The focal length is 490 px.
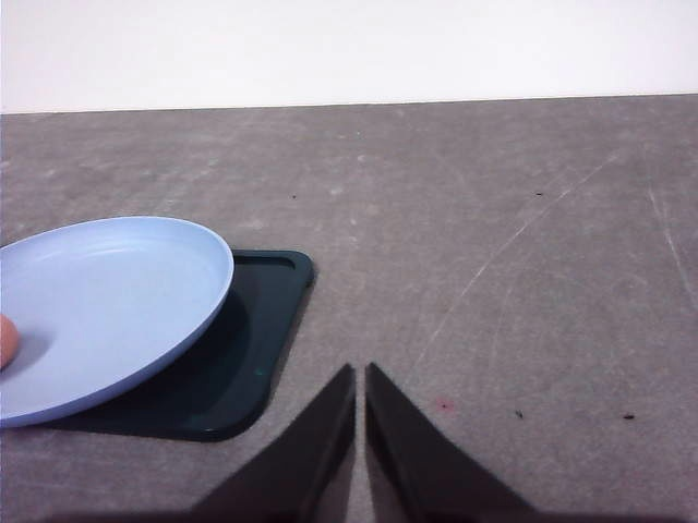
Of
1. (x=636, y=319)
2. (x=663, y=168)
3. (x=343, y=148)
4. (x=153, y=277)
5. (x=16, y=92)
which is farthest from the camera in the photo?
(x=16, y=92)

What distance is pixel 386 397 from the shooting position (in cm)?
10.3

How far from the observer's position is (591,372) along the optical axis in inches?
10.62

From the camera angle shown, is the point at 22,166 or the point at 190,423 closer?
the point at 190,423

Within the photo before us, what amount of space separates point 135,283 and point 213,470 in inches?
6.45

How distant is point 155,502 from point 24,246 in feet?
0.77

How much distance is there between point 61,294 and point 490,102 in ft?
1.82

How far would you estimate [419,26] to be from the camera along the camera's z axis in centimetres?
63.5

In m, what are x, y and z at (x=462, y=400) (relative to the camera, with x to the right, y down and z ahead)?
(0.055, 0.073, 0.259)

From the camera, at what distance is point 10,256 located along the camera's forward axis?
35.1 cm

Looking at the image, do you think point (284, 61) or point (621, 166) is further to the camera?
point (284, 61)

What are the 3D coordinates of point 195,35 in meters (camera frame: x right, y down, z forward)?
(-0.218, -0.302, 0.664)

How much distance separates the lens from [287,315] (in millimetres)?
312

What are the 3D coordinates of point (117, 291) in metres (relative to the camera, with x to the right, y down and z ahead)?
(-0.165, 0.021, 0.339)

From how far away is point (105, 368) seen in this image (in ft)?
0.92

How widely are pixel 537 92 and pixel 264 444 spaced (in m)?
0.60

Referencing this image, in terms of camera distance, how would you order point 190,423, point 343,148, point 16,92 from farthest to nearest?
point 16,92 > point 343,148 > point 190,423

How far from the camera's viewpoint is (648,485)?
8.46 inches

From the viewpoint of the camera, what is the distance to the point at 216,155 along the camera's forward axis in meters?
0.56

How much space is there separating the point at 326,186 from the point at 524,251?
201 mm

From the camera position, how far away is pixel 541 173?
1.565ft

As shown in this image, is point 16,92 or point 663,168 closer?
point 663,168

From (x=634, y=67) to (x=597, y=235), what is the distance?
385mm
